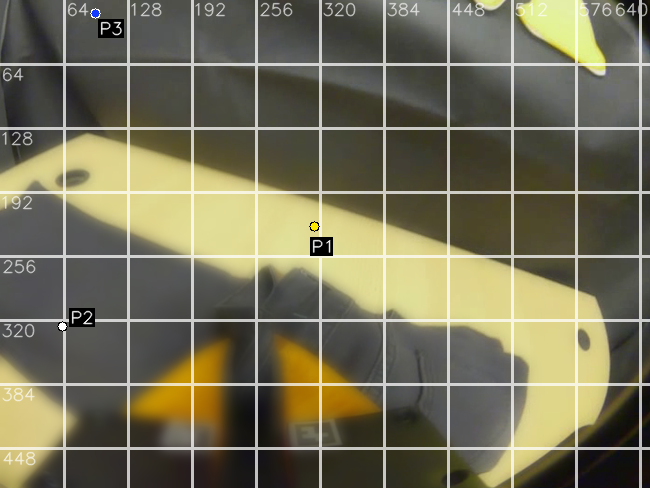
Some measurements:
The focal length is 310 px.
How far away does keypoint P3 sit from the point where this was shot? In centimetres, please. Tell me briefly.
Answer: The camera is 25.2 centimeters from keypoint P3.
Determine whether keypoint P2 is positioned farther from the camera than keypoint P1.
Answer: no
